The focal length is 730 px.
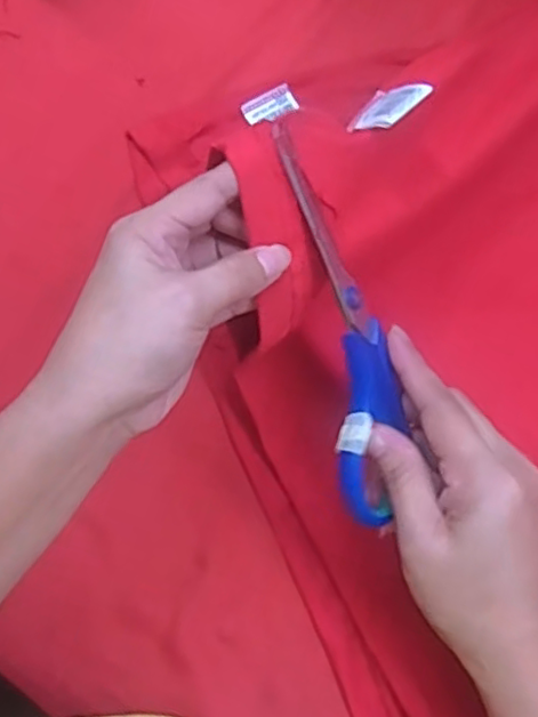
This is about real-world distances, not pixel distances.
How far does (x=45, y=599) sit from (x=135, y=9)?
0.376 meters

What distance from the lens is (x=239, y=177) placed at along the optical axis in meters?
0.303

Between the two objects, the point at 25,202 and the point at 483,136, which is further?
the point at 25,202

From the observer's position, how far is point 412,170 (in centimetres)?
35.7

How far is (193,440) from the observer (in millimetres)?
422

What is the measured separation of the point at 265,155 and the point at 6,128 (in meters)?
0.239

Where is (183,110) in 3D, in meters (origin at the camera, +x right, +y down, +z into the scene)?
(-0.055, -0.158, 0.453)

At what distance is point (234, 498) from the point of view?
414mm

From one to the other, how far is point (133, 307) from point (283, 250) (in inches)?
3.04

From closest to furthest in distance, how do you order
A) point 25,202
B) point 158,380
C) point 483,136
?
point 158,380 → point 483,136 → point 25,202

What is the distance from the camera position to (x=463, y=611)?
30.3 centimetres

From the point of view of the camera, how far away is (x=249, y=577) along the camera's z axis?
0.407 m

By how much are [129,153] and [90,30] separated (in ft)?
0.331

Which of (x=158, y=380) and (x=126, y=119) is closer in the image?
(x=158, y=380)

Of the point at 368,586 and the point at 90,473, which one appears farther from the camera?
the point at 368,586

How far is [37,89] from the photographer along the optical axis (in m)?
0.467

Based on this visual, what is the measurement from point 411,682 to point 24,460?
234 mm

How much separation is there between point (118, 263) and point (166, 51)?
0.241 metres

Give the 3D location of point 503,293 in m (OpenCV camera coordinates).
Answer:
(0.136, -0.039, 0.427)

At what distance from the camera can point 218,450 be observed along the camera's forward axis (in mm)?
418

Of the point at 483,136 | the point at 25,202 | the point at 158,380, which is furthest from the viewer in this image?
the point at 25,202

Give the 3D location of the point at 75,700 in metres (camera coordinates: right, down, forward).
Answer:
(-0.104, 0.183, 0.403)

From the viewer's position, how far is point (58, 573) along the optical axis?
423 mm
